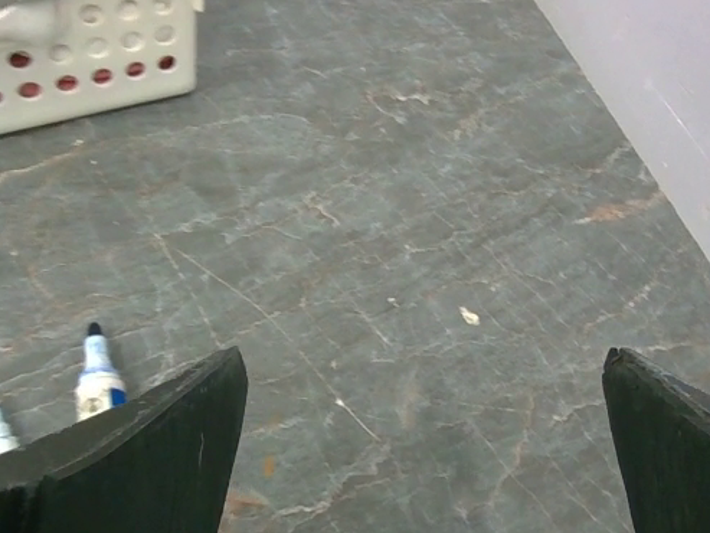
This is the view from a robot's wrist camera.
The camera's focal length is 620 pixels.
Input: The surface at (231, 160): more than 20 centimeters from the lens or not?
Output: Yes
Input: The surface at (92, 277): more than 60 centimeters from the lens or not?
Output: No
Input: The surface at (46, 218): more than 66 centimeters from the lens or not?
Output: No
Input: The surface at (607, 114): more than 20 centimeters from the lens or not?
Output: Yes
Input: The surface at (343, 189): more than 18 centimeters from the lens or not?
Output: Yes
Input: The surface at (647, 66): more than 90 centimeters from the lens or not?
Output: No
